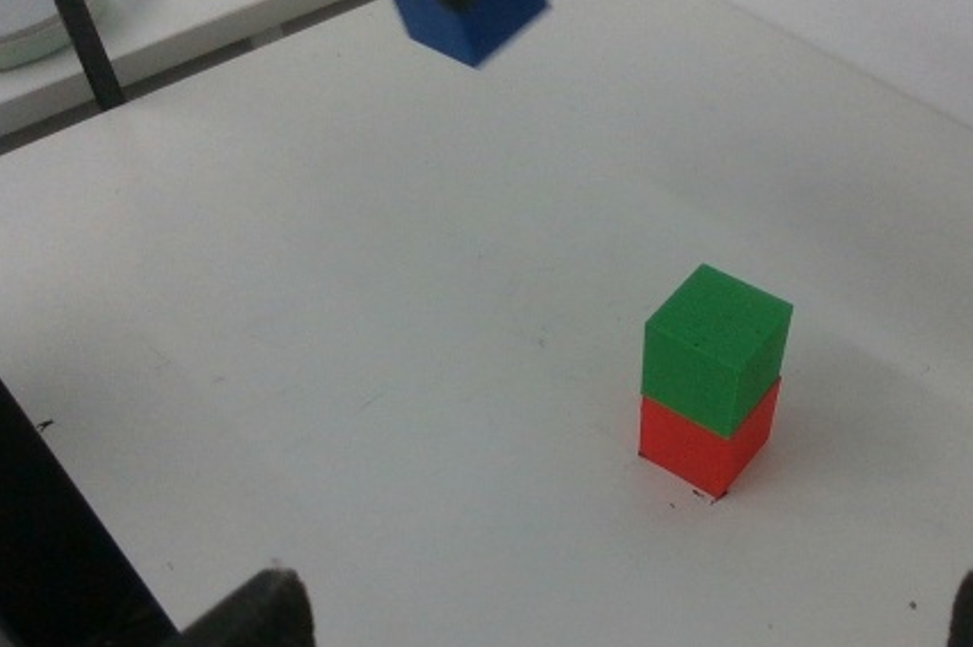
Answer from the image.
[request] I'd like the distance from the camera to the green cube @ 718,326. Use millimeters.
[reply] 461mm
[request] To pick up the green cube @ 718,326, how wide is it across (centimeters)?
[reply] 6.5cm
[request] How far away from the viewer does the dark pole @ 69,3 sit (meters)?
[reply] 0.694m
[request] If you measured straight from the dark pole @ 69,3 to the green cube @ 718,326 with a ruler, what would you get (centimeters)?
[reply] 51.7cm
